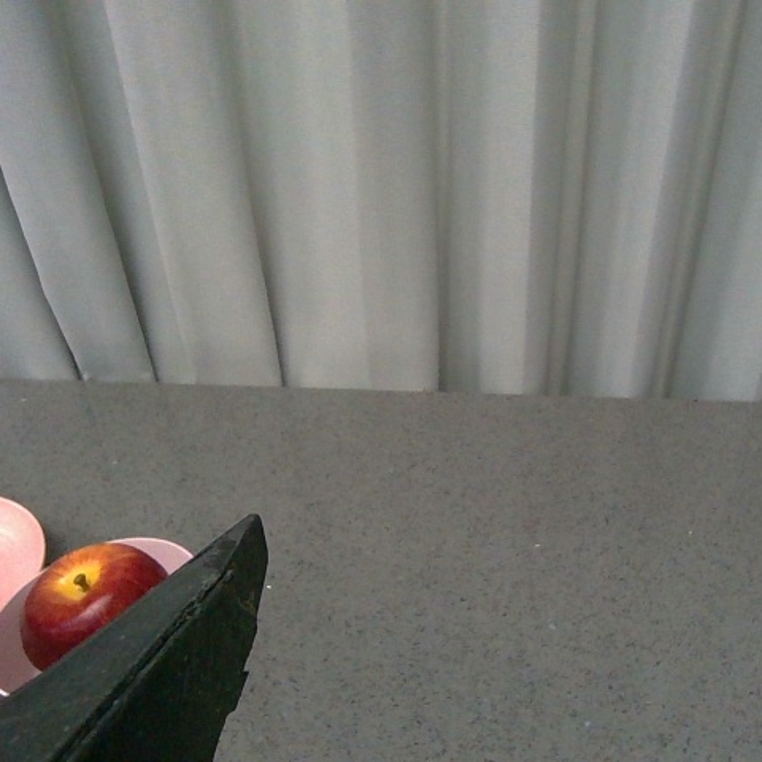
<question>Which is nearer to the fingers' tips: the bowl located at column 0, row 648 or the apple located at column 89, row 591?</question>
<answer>apple</answer>
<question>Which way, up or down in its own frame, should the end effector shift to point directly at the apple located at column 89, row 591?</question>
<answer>down</answer>
